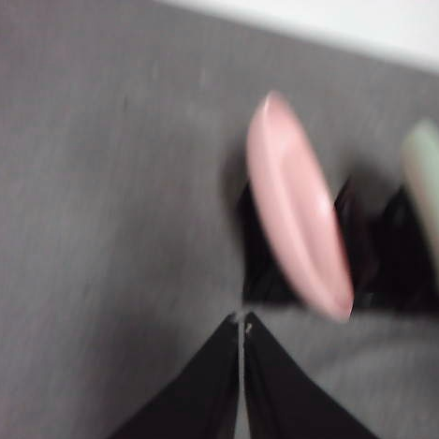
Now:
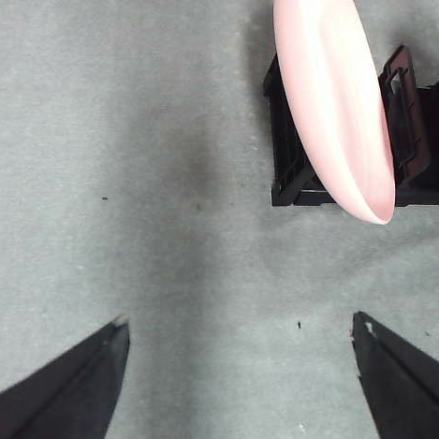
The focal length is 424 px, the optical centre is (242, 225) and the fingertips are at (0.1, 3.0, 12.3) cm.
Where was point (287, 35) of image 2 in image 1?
[257, 169]
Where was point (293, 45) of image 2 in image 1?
[263, 177]
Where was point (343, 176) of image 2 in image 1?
[309, 275]
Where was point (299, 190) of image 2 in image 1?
[267, 289]
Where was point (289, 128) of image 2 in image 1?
[258, 239]
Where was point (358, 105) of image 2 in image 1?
[318, 224]
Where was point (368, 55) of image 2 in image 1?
[324, 187]
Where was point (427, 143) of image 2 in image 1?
[375, 253]
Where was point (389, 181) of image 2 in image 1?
[347, 283]
